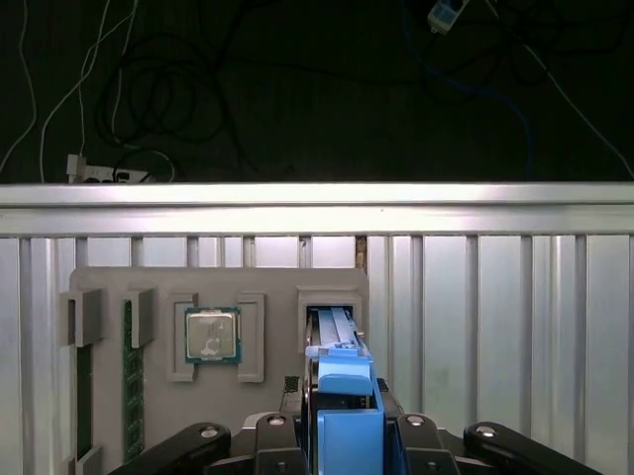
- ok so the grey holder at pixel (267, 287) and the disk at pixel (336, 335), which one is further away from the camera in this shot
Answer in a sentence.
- In terms of distance to the camera, between the grey holder at pixel (267, 287) and the disk at pixel (336, 335) the larger belongs to the grey holder.
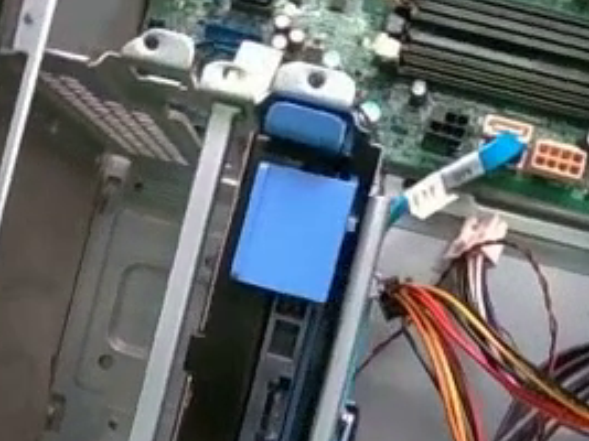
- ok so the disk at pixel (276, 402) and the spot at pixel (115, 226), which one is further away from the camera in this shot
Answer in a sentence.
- In terms of distance to the camera, between the disk at pixel (276, 402) and the spot at pixel (115, 226) the larger belongs to the spot at pixel (115, 226).
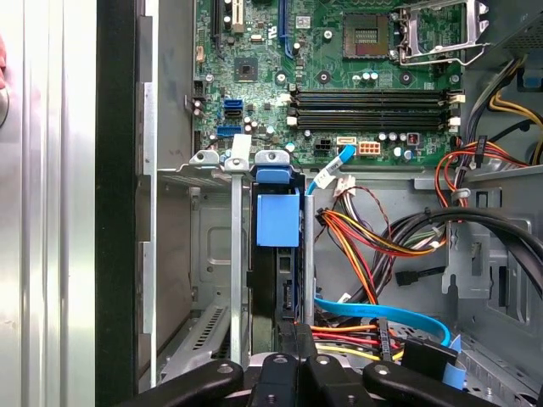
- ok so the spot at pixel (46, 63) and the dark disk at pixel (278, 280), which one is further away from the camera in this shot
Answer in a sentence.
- In terms of distance to the camera, between the spot at pixel (46, 63) and the dark disk at pixel (278, 280) the larger belongs to the spot at pixel (46, 63).
